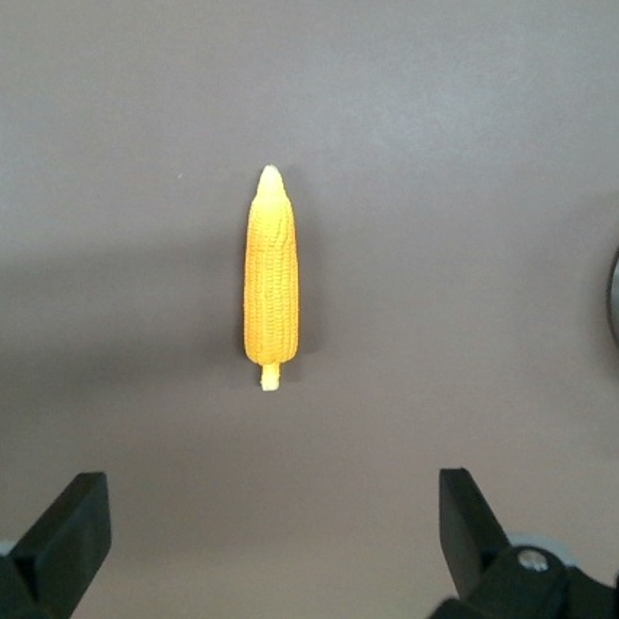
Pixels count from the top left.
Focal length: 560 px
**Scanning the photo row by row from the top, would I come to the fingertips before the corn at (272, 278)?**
no

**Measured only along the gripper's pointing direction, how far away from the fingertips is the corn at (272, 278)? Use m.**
0.34 m

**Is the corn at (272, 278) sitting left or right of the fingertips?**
left

